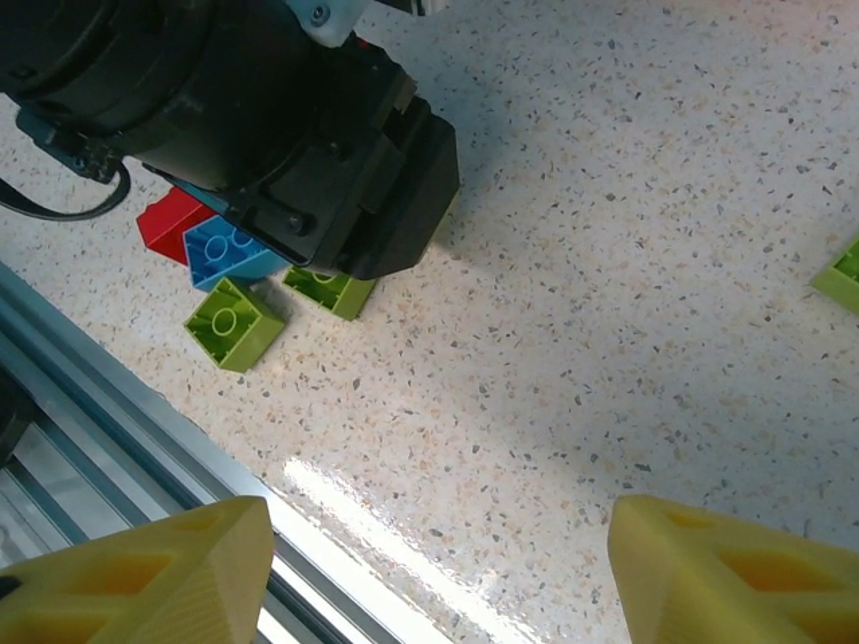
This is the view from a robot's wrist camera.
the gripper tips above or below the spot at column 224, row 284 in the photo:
Below
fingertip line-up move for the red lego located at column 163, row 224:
13.3 centimeters left and 0.5 centimeters up
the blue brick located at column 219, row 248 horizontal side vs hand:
Left
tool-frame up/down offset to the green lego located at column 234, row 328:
3.5 centimeters down
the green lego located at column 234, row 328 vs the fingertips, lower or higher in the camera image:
Higher
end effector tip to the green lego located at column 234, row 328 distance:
17.8 centimeters
